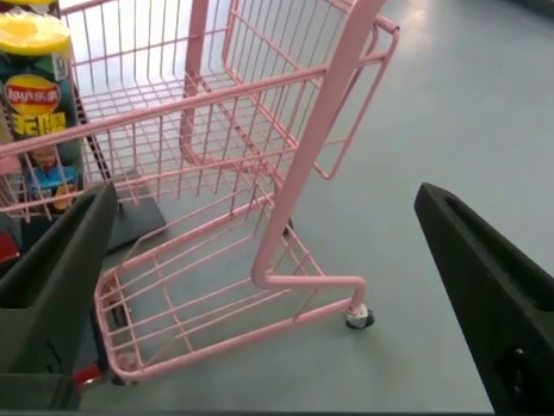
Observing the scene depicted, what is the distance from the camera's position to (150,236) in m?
1.120

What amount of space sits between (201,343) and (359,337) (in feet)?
1.343

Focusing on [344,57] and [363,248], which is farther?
[363,248]

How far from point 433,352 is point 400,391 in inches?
5.63

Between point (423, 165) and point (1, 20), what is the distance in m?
1.422

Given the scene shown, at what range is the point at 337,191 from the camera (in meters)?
1.384

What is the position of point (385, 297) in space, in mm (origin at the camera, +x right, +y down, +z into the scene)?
(300, 252, 1137)

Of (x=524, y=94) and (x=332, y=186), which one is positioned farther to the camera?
(x=524, y=94)

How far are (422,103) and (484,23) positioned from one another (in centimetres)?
94.7

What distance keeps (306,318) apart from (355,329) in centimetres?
21.4

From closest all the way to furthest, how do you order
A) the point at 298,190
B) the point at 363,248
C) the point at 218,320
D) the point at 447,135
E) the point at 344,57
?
the point at 344,57 → the point at 298,190 → the point at 218,320 → the point at 363,248 → the point at 447,135

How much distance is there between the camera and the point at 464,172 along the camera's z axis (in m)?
1.502

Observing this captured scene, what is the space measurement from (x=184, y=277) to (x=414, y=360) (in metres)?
0.633

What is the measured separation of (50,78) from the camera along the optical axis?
13.00 inches

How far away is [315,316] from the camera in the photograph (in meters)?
0.927

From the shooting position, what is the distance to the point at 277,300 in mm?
1062

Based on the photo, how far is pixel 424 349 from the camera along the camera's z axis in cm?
104.7

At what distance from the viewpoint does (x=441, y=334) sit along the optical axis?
3.541ft

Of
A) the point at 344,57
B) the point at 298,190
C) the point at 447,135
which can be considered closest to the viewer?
the point at 344,57

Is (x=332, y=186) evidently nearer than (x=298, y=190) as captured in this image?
No

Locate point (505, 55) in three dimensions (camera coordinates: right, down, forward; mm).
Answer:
(1127, -758, 2078)

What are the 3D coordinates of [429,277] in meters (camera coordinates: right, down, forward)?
(0.439, 0.202, 1.194)

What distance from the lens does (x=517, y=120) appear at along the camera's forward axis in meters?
1.718
